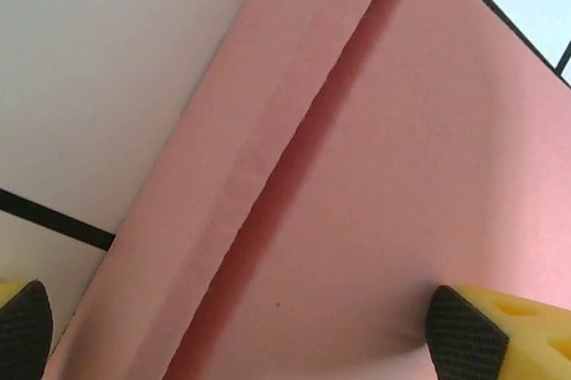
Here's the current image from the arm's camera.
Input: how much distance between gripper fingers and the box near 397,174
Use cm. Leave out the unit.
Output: 3.9
